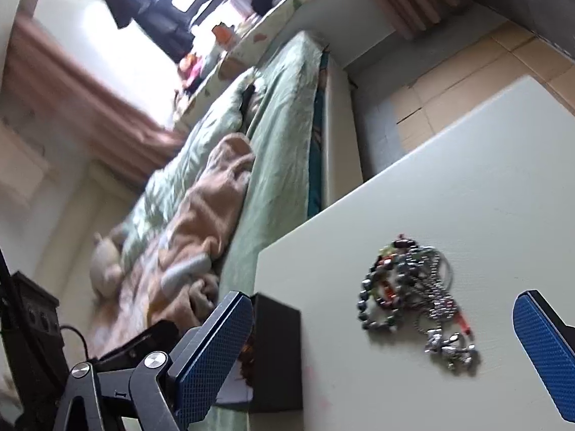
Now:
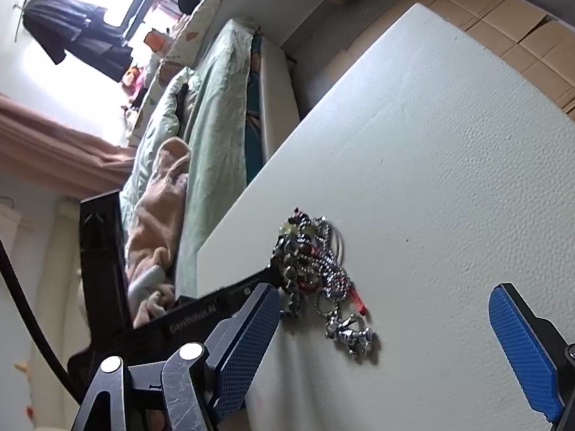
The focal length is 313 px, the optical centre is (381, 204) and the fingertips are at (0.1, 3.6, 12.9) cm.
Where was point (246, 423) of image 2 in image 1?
[301, 423]
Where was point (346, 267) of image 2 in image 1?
[453, 293]
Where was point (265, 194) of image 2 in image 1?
[361, 214]
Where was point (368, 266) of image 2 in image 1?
[476, 295]
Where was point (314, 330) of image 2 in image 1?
[409, 344]
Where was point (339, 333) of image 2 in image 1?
[443, 348]
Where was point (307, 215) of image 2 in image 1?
[417, 243]
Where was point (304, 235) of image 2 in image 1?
[414, 260]
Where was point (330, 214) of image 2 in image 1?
[440, 245]
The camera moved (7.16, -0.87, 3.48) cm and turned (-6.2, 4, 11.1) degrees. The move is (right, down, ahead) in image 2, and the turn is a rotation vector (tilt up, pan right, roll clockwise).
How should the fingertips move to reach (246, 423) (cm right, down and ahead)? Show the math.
Match in image 1: (301, 423)
Lens distortion: too large to triangulate
Depth by eye: about 22.4 cm
Right of the camera: about -12.9 cm
Down from the camera: about 21.0 cm
From the fingertips = (right, down, depth) - fingertips = (-12.9, 21.0, 22.4) - (0.1, 3.6, 12.9) = (-13.0, 17.4, 9.5) cm
Between the fingers? no
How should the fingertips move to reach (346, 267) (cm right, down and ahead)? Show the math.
Match in image 1: (453, 293)
Lens distortion: small
Corrected for the turn = (453, 293) rotated by (6.2, -4, -11.1) degrees = (441, 244)
Parallax in x = 441 - 346 = 95 px
Pixels from centre = 441 - 381 = 60 px
Depth = (focal length * move right - pixels from centre * move ahead) / parallax = (313 * 7.16 - 60 * 3.48) / 95 = (2241.08 - 208.8) / 95 = 2032.28 / 95 = 21.4 cm
Right of the camera = (x - centre x) * depth / focal length = (346 - 381) * 21.4 / 313 = -2.4 cm
Down from the camera = (y - centre y) * depth / focal length = (267 - 204) * 21.4 / 313 = 4.3 cm
From the fingertips = (right, down, depth) - fingertips = (-2.4, 4.3, 21.4) - (0.1, 3.6, 12.9) = (-2.5, 0.7, 8.5) cm
Between the fingers? no
